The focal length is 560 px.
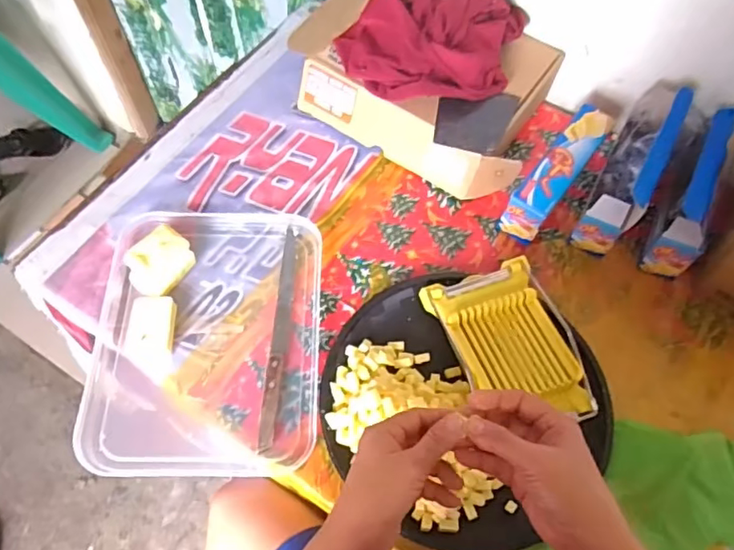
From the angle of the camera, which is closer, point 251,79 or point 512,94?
point 512,94

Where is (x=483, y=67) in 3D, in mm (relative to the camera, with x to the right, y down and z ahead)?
(138, -246, 698)

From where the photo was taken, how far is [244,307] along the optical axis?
0.65 m

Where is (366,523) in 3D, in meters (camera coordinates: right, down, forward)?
(-0.001, 0.173, 0.378)

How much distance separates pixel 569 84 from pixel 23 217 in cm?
150.5

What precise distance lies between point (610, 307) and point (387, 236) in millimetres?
275

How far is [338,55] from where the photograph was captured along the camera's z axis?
0.73 meters

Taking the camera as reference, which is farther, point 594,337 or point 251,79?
point 251,79

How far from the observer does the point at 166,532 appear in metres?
1.19

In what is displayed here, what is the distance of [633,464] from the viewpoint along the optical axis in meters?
0.56

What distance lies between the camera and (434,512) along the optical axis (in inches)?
20.68

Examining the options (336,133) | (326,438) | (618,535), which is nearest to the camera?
(618,535)

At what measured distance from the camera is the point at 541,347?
59.0cm

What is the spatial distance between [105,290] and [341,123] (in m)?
0.37

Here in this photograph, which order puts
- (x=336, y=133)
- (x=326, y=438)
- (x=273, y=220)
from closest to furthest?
(x=326, y=438)
(x=273, y=220)
(x=336, y=133)

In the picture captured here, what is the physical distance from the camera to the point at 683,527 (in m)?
0.54

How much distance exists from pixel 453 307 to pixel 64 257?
0.46 meters

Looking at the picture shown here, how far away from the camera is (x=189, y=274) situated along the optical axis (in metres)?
0.66

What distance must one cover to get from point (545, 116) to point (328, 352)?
1.490 feet

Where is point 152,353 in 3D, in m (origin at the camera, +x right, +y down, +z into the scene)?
(-0.231, 0.086, 0.595)

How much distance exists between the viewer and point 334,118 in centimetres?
76.9

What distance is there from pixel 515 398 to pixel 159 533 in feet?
3.46

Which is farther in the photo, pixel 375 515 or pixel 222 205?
pixel 222 205
